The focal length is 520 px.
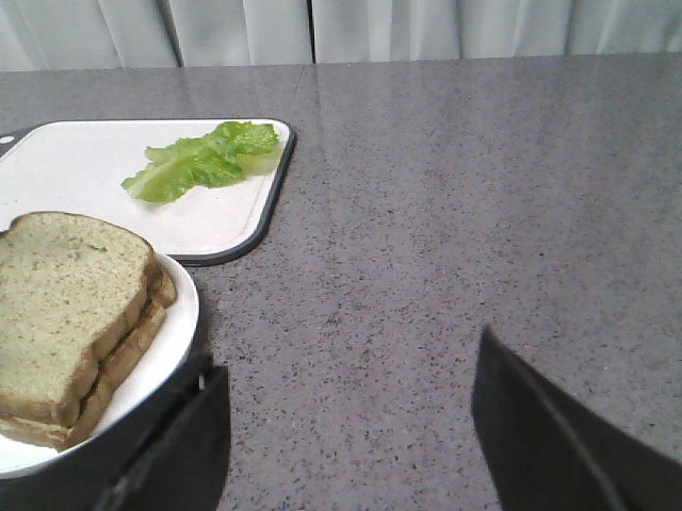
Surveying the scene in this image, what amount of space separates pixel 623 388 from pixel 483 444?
24.1 cm

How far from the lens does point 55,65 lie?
77.2 cm

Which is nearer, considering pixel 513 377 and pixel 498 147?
pixel 513 377

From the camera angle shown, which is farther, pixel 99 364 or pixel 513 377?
pixel 99 364

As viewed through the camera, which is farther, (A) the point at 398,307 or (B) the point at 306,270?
(B) the point at 306,270

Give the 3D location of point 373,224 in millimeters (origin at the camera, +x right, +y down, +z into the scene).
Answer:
(30, -16, 441)

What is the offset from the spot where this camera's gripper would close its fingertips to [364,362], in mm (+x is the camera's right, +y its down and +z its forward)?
(14, 43, 213)

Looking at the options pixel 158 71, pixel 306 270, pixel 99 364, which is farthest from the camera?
pixel 158 71

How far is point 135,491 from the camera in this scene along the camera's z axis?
2.79 inches

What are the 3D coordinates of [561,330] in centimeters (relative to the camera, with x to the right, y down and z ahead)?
(14.4, 5.6, 34.0)

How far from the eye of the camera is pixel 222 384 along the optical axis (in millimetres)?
110

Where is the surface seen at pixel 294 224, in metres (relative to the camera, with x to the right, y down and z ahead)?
(-0.037, -0.016, 0.448)

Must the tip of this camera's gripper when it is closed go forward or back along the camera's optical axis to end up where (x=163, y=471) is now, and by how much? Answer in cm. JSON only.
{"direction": "back", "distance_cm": 3.5}

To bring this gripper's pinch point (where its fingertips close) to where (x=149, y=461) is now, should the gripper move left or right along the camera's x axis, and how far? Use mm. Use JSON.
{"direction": "left", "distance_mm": 30}

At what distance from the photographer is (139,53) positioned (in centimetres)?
75.1

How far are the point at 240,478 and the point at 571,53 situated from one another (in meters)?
0.675

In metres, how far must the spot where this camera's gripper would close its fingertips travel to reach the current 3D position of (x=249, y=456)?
0.196

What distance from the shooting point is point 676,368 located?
0.313 m

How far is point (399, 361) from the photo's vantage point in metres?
0.329

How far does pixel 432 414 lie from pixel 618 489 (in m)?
0.246

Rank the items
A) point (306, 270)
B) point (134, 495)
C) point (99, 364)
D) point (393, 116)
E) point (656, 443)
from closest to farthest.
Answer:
point (134, 495), point (656, 443), point (99, 364), point (306, 270), point (393, 116)

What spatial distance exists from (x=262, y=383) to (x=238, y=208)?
0.186m

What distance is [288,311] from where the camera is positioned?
36.8 cm

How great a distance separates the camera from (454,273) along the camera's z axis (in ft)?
1.275

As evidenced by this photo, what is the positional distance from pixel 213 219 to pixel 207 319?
4.42 inches

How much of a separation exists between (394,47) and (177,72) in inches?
12.01

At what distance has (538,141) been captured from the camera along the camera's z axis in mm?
532
